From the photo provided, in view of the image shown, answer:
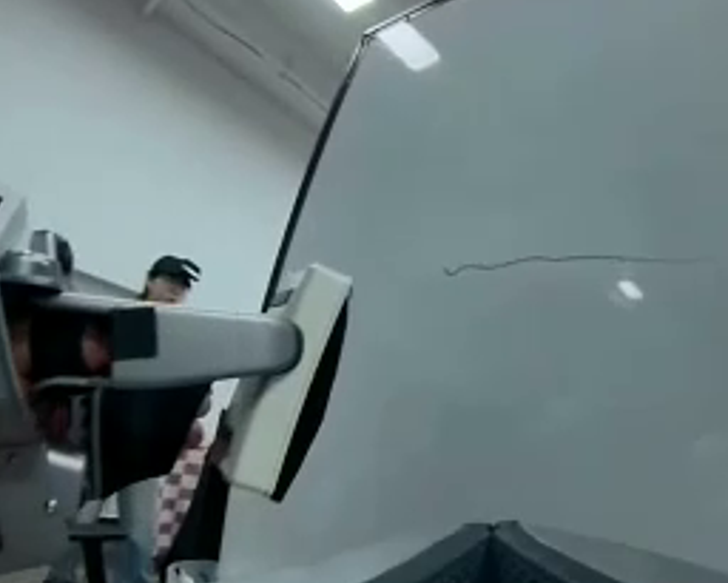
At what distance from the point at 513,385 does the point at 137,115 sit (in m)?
3.095

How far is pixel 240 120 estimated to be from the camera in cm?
306.4

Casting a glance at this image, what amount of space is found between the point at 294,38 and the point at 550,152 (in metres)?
3.101

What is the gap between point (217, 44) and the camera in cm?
278.8

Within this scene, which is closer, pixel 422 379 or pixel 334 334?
pixel 334 334

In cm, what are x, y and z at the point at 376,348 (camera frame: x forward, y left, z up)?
(38.5, -1.0, -5.0)

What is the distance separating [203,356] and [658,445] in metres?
0.234

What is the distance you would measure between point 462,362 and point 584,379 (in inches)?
3.85

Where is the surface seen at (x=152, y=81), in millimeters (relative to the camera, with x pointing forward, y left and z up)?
(2703, 1422, 1318)

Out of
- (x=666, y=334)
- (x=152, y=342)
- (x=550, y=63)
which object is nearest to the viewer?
(x=152, y=342)

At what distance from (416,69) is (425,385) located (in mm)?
402

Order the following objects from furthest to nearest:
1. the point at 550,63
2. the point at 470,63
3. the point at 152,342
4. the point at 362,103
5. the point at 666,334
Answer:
1. the point at 362,103
2. the point at 470,63
3. the point at 550,63
4. the point at 666,334
5. the point at 152,342

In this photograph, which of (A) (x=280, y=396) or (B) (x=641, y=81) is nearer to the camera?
(A) (x=280, y=396)

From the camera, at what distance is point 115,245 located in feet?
8.716

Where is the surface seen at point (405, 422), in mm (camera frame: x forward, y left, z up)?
(335, -29, -104)

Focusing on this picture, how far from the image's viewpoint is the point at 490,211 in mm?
344

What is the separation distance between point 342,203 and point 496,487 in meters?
0.361

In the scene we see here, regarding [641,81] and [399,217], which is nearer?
[641,81]

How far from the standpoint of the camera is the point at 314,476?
1.295ft

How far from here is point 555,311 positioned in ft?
0.883

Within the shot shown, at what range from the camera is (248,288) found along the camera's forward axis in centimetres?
315.0

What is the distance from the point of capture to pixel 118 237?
266.8 cm

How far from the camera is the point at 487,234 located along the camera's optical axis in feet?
1.109
